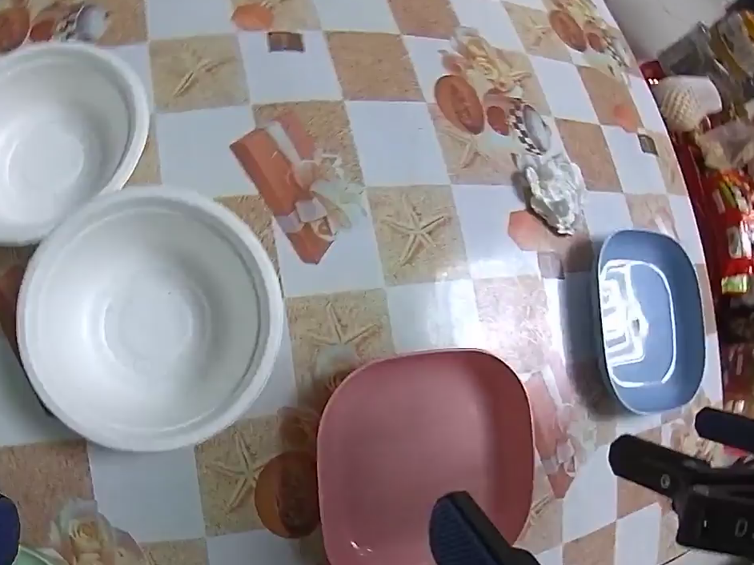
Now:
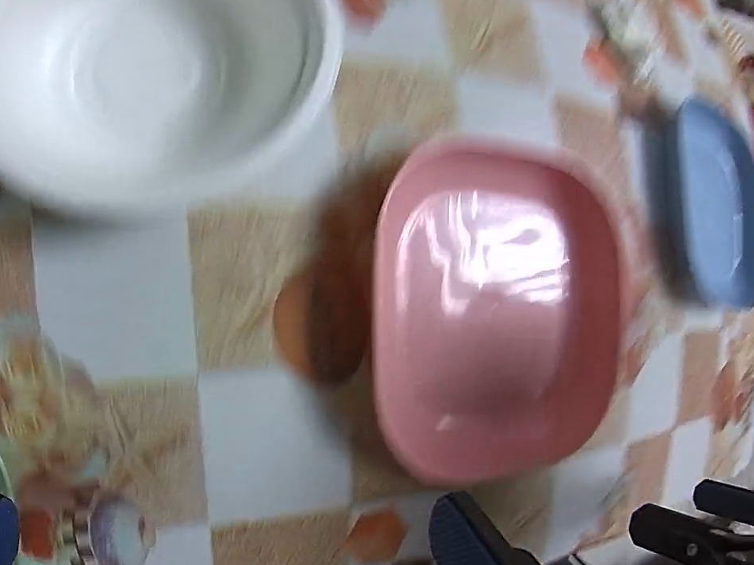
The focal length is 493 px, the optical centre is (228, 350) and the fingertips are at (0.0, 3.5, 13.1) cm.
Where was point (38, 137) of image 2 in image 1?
[86, 389]
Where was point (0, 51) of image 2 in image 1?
[51, 323]
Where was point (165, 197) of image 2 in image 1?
[174, 441]
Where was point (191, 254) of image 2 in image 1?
[197, 461]
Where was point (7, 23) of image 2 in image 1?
[53, 299]
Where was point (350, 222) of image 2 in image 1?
[306, 424]
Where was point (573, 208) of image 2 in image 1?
[488, 378]
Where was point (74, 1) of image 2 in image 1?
[98, 274]
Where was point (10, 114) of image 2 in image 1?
[65, 373]
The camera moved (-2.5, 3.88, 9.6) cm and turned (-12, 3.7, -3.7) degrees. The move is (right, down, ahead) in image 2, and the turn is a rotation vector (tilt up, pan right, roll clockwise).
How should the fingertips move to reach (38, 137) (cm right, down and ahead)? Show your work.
Match in image 1: (86, 389)
Lens distortion: too large to triangulate
Depth ≈ 15.2 cm
Right of the camera ≈ -6.7 cm
Down from the camera ≈ -7.5 cm
From the fingertips = (right, down, depth) - fingertips = (-6.7, -7.5, 15.2) - (0.0, 3.5, 13.1) = (-6.7, -11.0, 2.1) cm
Would the fingertips close on that exact spot? no
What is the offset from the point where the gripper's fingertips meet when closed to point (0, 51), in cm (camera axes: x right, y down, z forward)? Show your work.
Match in image 1: (51, 323)
Lens distortion: too large to triangulate
Depth ≈ 14.2 cm
Right of the camera ≈ -8.4 cm
Down from the camera ≈ -11.0 cm
From the fingertips = (right, down, depth) - fingertips = (-8.4, -11.0, 14.2) - (0.0, 3.5, 13.1) = (-8.4, -14.5, 1.1) cm
Would the fingertips close on that exact spot? no
